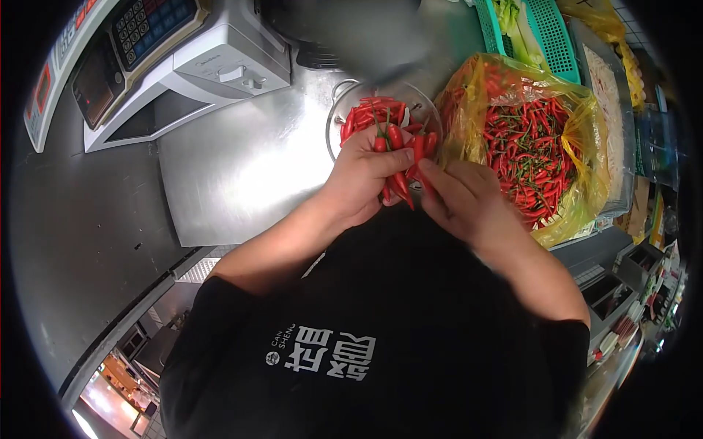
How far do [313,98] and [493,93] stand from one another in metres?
0.33

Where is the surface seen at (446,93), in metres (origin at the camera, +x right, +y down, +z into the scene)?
(0.155, -0.204, 0.306)

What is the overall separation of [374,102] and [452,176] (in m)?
0.22

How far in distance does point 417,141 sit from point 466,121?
13.2 cm

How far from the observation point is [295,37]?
211 mm

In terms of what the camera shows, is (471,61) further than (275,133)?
No

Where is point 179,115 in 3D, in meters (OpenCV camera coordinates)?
(-0.406, -0.238, 0.369)

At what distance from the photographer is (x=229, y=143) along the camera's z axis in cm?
43.0

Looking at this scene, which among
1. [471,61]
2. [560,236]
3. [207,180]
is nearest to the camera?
[471,61]

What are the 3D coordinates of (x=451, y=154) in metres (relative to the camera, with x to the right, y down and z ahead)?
(0.143, -0.090, 0.290)

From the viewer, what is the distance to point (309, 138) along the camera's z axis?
418 mm

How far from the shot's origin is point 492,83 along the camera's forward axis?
10.48 inches

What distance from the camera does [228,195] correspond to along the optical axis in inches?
18.35

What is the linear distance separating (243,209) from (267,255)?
27.6cm

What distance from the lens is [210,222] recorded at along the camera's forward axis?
487 millimetres

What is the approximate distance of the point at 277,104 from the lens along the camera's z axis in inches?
15.86

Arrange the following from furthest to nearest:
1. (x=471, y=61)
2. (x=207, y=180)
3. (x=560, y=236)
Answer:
(x=207, y=180) → (x=560, y=236) → (x=471, y=61)

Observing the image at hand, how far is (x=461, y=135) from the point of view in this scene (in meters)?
0.27

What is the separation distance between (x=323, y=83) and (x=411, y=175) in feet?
0.96

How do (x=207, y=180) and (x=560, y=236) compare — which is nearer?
(x=560, y=236)

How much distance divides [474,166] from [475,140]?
11.9cm

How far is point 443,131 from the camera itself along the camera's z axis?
0.31 m
